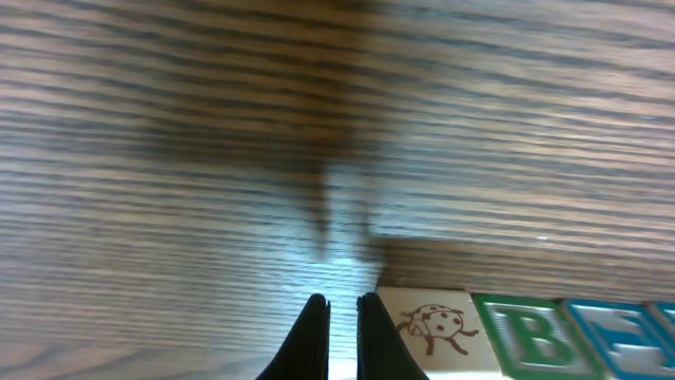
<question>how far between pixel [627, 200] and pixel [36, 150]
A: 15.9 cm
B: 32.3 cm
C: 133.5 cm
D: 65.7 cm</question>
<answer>A: 15.9 cm</answer>
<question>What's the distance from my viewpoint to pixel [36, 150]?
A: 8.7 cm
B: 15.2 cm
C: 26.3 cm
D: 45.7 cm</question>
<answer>A: 8.7 cm</answer>
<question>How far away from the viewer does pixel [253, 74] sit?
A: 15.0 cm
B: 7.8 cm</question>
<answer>B: 7.8 cm</answer>
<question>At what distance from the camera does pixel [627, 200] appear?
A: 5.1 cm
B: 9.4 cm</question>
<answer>B: 9.4 cm</answer>
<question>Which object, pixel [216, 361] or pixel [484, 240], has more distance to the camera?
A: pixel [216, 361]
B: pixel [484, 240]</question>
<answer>A: pixel [216, 361]</answer>
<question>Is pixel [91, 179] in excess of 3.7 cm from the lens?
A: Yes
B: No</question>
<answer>A: Yes</answer>
